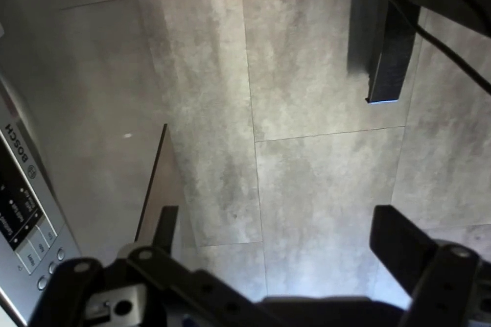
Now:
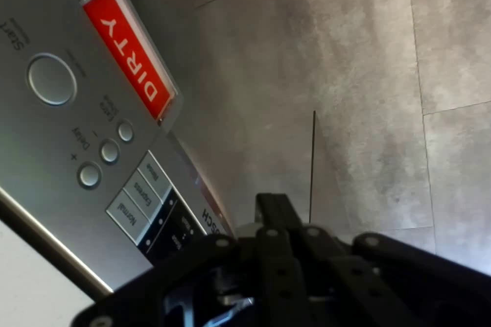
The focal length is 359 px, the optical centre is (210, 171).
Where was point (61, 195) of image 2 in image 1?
out of view
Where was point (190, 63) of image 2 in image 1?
[52, 61]
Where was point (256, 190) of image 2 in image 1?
[111, 199]
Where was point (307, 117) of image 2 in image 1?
[162, 131]
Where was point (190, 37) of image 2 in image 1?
[54, 36]
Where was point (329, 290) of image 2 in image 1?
on the gripper
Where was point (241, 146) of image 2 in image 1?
[99, 152]
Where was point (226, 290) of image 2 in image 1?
on the gripper
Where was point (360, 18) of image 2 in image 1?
[208, 51]
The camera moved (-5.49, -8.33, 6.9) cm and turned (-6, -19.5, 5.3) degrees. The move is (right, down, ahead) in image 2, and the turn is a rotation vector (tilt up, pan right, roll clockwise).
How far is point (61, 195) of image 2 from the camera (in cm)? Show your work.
Match in image 1: out of view, so can't triangulate
Estimated depth ≈ 15.4 cm
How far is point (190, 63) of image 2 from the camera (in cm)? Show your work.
Match in image 1: (52, 61)
Lens distortion: small
Corrected for the turn = (52, 61) rotated by (6, 19.5, -5.3) degrees = (170, 39)
Shift in y = 39 - 63 = -24 px
Pixels from centre = 39 - 171 = -132 px
Depth = (focal length · move down - pixels from centre · move ahead) / shift = (359 · (-8.33) - (-132) · 6.9) / (-24) = (-2990.47 - (-910.8)) / (-24) = -2079.67 / (-24) = 86.7 cm
